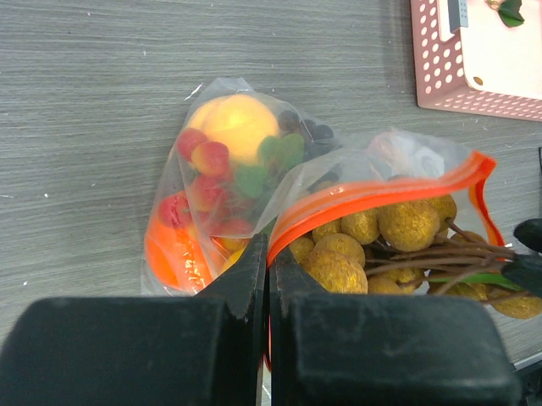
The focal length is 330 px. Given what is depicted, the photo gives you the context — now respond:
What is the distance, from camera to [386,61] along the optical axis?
1.325ft

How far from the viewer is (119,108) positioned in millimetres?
298

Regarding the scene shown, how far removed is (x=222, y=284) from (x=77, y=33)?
309mm

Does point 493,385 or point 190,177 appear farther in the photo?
point 190,177

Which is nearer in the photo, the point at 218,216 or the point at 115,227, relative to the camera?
the point at 218,216

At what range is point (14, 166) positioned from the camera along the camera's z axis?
0.27 meters

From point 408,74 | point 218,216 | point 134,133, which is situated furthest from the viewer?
point 408,74

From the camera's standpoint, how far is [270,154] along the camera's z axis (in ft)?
0.90

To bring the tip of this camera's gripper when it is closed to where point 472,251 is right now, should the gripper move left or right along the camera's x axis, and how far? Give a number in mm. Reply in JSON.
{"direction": "right", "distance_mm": 87}

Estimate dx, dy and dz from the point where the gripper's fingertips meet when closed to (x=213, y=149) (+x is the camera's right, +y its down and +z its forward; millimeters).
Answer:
(-42, -60, 111)

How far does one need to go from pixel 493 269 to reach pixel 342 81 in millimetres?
300

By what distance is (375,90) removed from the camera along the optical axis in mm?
396

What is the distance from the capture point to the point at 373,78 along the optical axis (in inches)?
15.59

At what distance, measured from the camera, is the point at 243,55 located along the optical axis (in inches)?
13.46

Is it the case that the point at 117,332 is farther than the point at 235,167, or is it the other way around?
the point at 235,167

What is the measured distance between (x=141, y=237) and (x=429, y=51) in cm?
38.0

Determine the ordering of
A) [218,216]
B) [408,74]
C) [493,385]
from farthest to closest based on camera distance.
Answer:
[408,74] → [218,216] → [493,385]

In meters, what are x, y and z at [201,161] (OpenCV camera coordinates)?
(-0.053, -0.033, 0.257)

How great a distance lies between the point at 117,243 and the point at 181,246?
0.253 feet

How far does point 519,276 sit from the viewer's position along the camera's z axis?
0.12 m

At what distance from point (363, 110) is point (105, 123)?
27.5 centimetres

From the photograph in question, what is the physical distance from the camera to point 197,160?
0.26 meters

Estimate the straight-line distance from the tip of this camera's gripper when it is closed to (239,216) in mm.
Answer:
99

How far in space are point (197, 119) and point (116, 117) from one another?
0.08 metres

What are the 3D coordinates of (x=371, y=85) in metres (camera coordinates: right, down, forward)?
(0.120, -0.141, 0.394)

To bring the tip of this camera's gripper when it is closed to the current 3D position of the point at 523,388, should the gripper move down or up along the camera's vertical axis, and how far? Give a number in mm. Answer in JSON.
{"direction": "down", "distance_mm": 226}

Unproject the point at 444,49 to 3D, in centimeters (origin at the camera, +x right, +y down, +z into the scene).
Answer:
(19.2, -17.2, 36.4)
